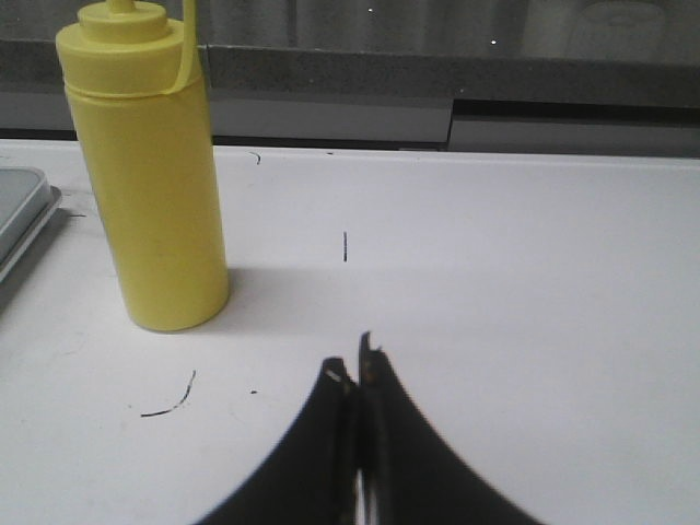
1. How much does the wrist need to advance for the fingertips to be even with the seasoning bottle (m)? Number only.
0.156
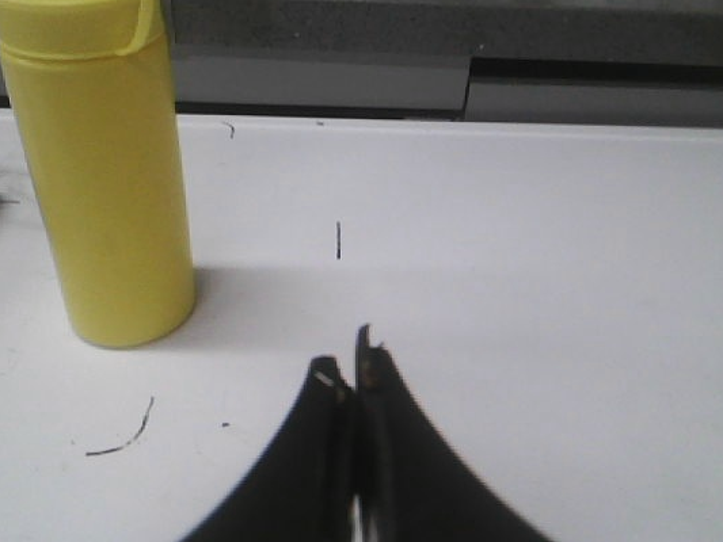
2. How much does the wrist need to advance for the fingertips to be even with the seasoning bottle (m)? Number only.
0.157
